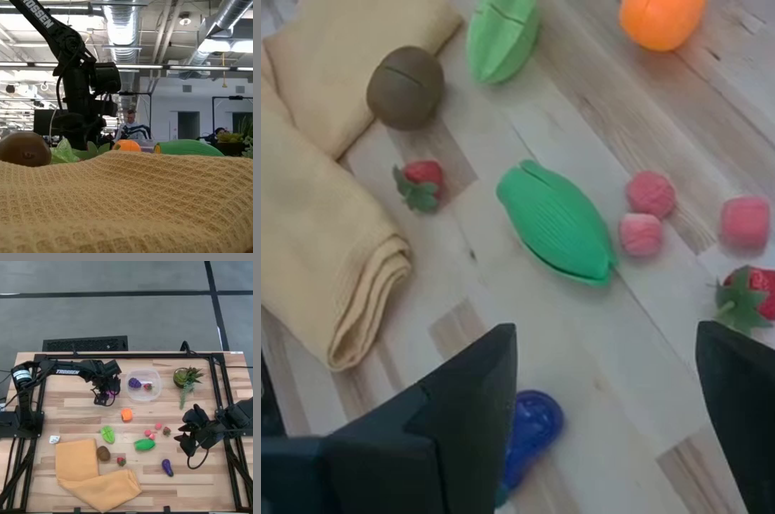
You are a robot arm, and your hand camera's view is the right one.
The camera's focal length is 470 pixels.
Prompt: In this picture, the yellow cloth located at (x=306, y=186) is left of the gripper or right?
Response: left

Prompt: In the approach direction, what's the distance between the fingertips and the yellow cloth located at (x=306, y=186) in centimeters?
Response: 28.1

